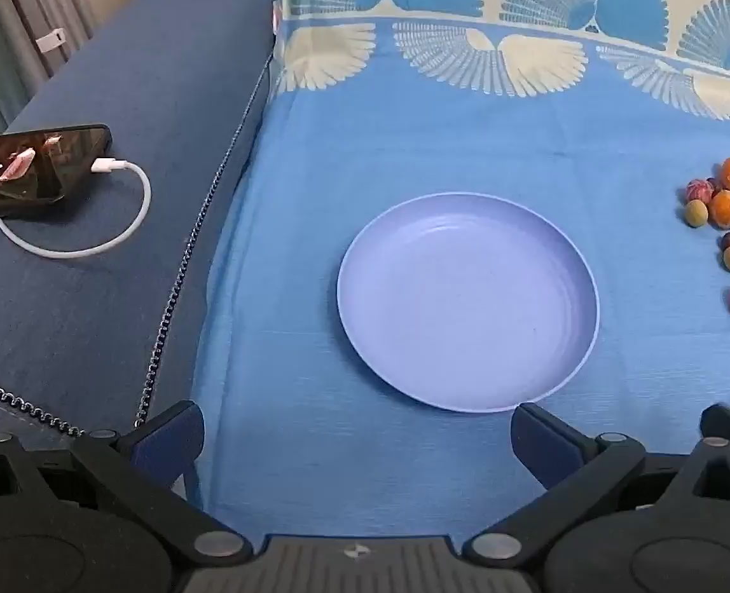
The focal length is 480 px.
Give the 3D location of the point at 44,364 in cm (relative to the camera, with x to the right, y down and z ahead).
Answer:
(-17.3, 3.7, 21.1)

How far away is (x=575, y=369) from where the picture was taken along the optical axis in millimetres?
302

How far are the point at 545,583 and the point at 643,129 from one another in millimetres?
583

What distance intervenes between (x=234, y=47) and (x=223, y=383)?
0.357m

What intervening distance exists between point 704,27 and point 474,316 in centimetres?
65.2

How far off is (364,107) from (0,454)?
52.9 centimetres

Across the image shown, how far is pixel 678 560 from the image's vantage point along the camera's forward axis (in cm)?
4.8

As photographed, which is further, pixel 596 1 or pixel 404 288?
pixel 596 1

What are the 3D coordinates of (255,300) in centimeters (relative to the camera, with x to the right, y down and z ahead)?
(-8.8, 0.3, 37.5)

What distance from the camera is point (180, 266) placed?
1.130 feet

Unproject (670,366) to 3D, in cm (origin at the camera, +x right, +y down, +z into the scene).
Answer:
(24.2, 5.6, 31.6)

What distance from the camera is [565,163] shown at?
0.453 m

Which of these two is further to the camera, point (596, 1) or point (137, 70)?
point (596, 1)

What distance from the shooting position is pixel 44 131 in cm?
26.5

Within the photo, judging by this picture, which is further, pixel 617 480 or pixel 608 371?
pixel 608 371

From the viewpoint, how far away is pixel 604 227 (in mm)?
402

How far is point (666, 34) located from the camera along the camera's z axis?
21.25 inches

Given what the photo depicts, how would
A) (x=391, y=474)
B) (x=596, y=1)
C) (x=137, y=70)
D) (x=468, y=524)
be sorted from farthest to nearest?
(x=596, y=1), (x=137, y=70), (x=391, y=474), (x=468, y=524)

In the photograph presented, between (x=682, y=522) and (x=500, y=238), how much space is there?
1.144 ft

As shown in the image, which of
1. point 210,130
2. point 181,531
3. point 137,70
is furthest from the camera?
point 210,130

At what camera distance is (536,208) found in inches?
16.64

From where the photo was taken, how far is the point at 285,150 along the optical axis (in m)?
0.482

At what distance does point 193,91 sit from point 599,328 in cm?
39.8
